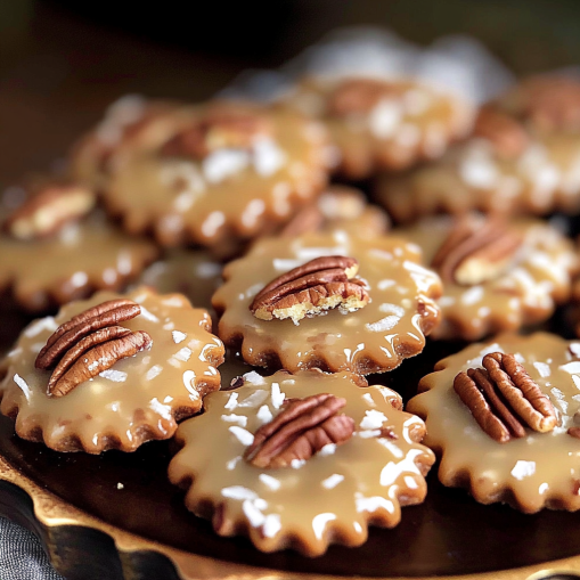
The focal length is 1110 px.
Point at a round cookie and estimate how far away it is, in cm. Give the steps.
Location: (301, 462)
Opposite edges: (169, 466), (433, 457)
Size in the image = sqrt((433 - 169)**2 + (466 - 457)**2) = 264 px
True size ~ 6.2 cm
Depth = focal length * true size / size in the image = 1110 * 6.2 / 264 = 26.1 cm
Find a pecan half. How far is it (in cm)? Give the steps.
Location: (312, 291)
Opposite edges: (250, 307), (361, 280)
Size in the image = sqrt((361 - 250)**2 + (307 - 280)**2) = 114 px
True size ~ 3.0 cm
Depth = focal length * true size / size in the image = 1110 * 3.0 / 114 = 29.2 cm
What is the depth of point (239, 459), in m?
0.260
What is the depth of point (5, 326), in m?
0.334
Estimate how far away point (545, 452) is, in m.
0.264
